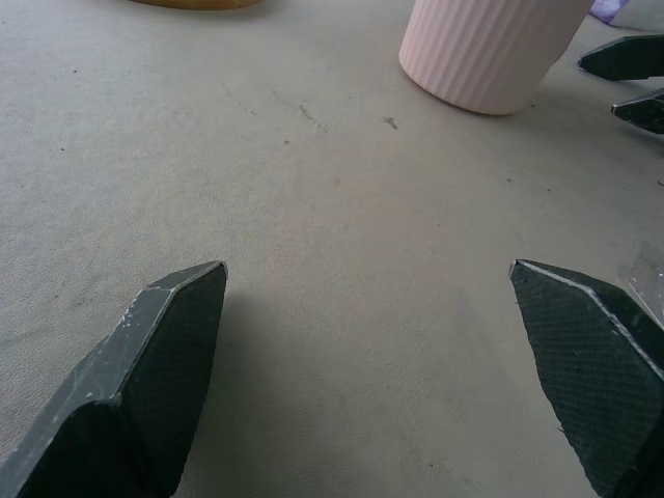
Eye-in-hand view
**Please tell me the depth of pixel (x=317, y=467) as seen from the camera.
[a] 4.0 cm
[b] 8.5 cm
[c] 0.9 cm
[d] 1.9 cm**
[b]

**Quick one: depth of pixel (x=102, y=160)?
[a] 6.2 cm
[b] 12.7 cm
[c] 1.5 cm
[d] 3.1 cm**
[b]

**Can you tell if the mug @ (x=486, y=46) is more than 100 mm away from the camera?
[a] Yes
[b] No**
[a]

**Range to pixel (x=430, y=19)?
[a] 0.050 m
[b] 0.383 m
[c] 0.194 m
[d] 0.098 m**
[c]

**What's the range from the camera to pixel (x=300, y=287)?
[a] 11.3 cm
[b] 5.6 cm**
[a]

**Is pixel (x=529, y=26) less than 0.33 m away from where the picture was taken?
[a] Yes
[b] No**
[a]

